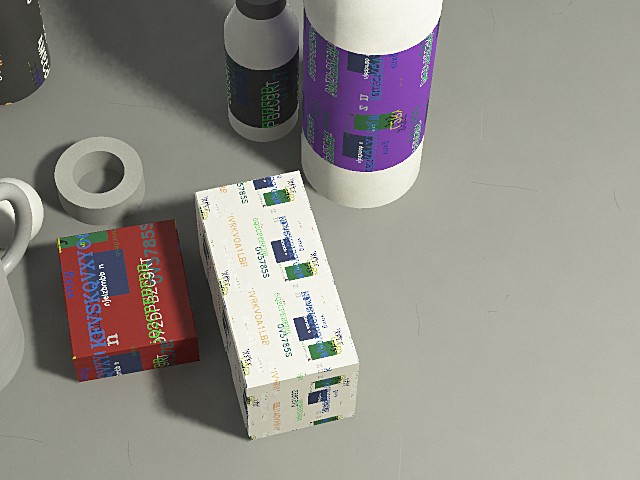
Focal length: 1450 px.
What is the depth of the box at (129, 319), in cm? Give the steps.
Physical span ≈ 8.6 cm
Edges: (115, 229), (138, 371)
Span in the image = √((138 − 115)² + (371 − 229)²) = 144 px
Depth = focal length × physical span / span in the image = 1450 × 8.6 / 144 = 86.6 cm
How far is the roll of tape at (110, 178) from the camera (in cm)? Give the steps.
Physical span ≈ 5.3 cm
Edges: (57, 190), (142, 171)
Span in the image = √((142 − 57)² + (190 − 171)²) = 87 px
Depth = focal length × physical span / span in the image = 1450 × 5.3 / 87 = 88.3 cm
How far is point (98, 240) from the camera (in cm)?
85.3
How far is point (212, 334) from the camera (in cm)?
85.7
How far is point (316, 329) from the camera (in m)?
0.782
